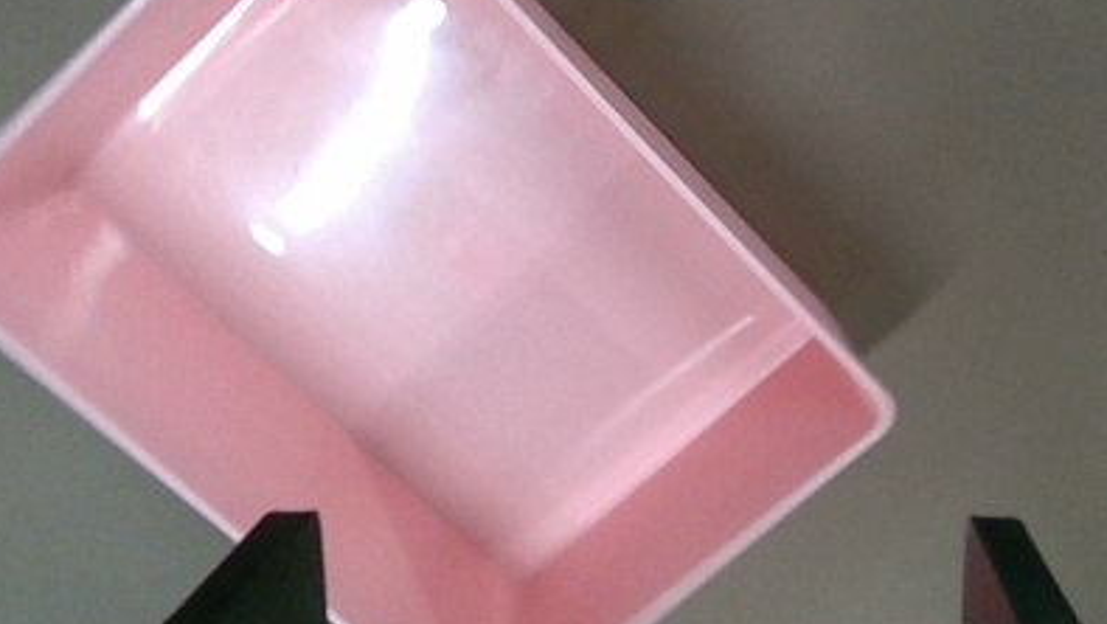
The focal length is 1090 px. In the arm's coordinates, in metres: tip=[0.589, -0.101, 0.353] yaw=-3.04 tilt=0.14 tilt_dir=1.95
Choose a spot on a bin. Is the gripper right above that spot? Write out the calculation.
Bin: at (251, 358)
Spot straight below the gripper: (660, 139)
Error right in the picture ≈ -0.202 m
Error up in the picture ≈ -0.102 m
Picture right, in the arm's axes = (cos(yaw), sin(yaw)) = (cos(-3.04), sin(-3.04)) = (-0.995, -0.101)
Picture up, in the arm's axes = (-sin(yaw), cos(yaw)) = (0.101, -0.995)
Move = error right * picture right + error up * picture up = -0.202 * (-0.995, -0.101) + (-0.102) * (0.101, -0.995) = (0.191, 0.122) m
New position = tip + move = (0.589, -0.101) + (0.191, 0.122) = (0.780, 0.021) m
Distance to move = sqrt(0.191^2 + 0.122^2) = 0.227 m
Lined up (within 0.02 m)? 0.227 >= 0.02, so no
